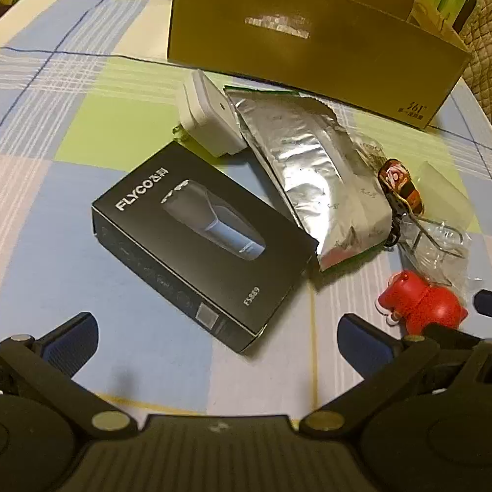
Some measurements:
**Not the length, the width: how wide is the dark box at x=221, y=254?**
88 mm.

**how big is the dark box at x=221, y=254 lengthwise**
126 mm.

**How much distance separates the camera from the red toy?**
237 mm.

